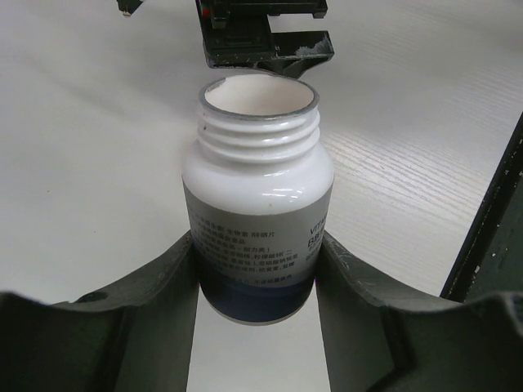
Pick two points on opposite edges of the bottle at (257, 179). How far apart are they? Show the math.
Actual size ≈ 9.1 cm
Opposite edges: (231, 319), (276, 77)
Size in the image = sqrt((276 - 231)^2 + (319 - 77)^2) = 246 px
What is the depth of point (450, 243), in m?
0.308
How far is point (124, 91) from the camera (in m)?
0.345
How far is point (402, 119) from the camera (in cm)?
32.2
